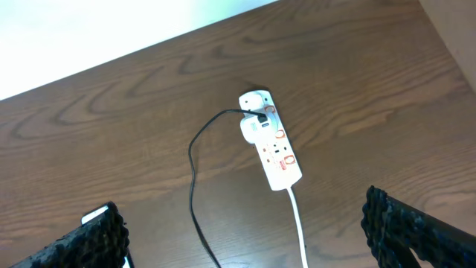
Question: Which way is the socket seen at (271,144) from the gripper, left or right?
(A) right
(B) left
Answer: A

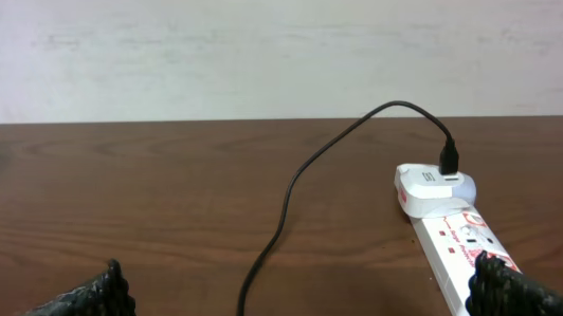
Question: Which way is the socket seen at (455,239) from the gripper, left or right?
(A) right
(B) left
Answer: A

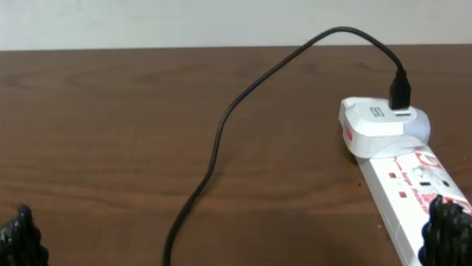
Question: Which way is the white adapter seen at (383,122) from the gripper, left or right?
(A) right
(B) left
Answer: A

